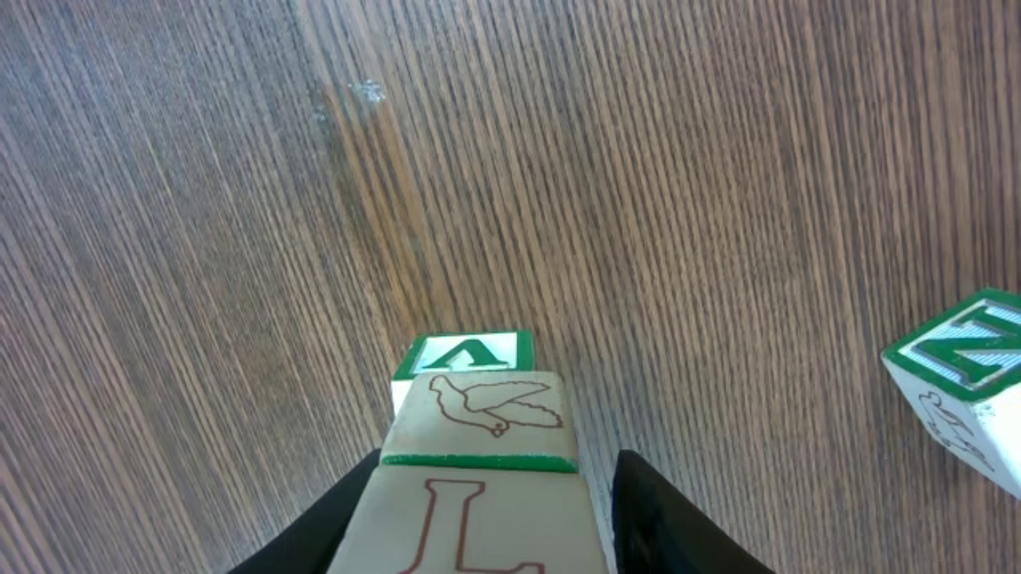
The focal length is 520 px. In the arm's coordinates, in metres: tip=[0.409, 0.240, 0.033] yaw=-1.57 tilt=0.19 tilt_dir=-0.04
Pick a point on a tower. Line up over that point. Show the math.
Tower: pixel (480, 477)
Where the gripper would land: (504, 379)
Offset right in the image ≈ -0.003 m
Offset up in the image ≈ 0.011 m (measured in the arm's xy plane; from this camera angle, the point appears below the landing spot)
Image right, in the arm's axes = (cos(yaw), sin(yaw)) = (cos(-1.57), sin(-1.57)) = (0.001, -1.000)
Image up, in the arm's axes = (-sin(yaw), cos(yaw)) = (1.000, 0.001)
Move = offset right * image right + offset up * image up = -0.003 * (0.001, -1.000) + 0.011 * (1.000, 0.001) = (0.011, 0.003) m
Target = tip + move = (0.409, 0.240) + (0.011, 0.003) = (0.420, 0.243) m
Distance to move = sqrt(0.011^2 + 0.003^2) = 0.011 m
Already lined up (within 0.02 m)? 0.011 < 0.02, so yes
